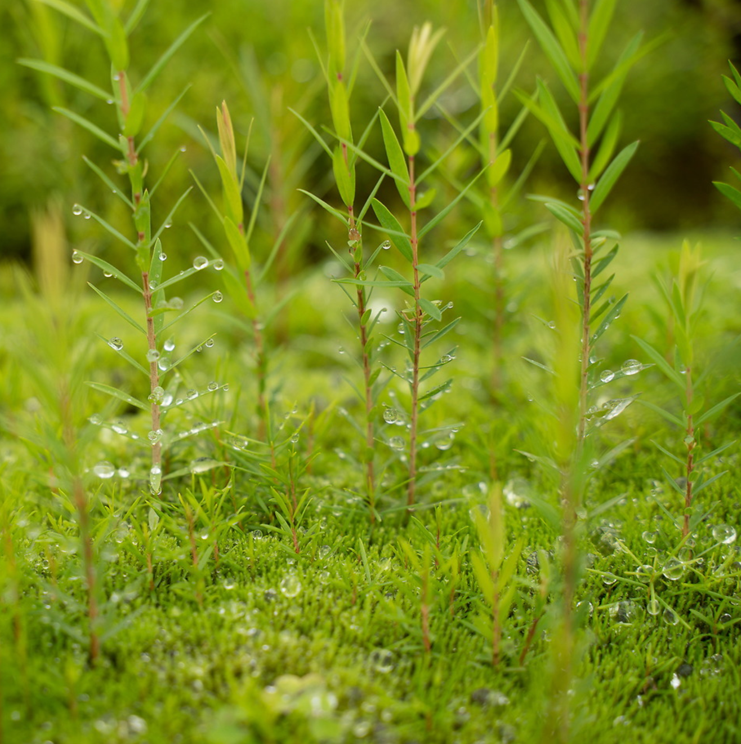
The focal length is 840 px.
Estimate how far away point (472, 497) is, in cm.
13.7
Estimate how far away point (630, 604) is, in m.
0.117
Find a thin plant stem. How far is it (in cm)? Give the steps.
Position in the image: (415, 337)
Endpoints: (413, 155), (413, 504)
Size in pixels = 504 - 155 = 349 px
True size: about 5.1 cm
Distance from the camera = focal length * true size / size in pixels = 840 * 5.1 / 349 = 12.3 cm
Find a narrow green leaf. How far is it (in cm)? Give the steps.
Position in the image: (395, 158)
Endpoints: (381, 110), (409, 208)
Size in pixels = sqrt((409 - 381)^2 + (208 - 110)^2) = 102 px
True size: about 1.4 cm
Distance from the camera = focal length * true size / size in pixels = 840 * 1.4 / 102 = 11.5 cm
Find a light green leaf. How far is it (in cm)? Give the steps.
Position in the image: (65, 76)
Endpoints: (21, 57), (110, 97)
Size in pixels = sqrt((110 - 21)^2 + (97 - 57)^2) = 98 px
True size: about 1.3 cm
Distance from the camera = focal length * true size / size in pixels = 840 * 1.3 / 98 = 11.1 cm
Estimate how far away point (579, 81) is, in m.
0.113
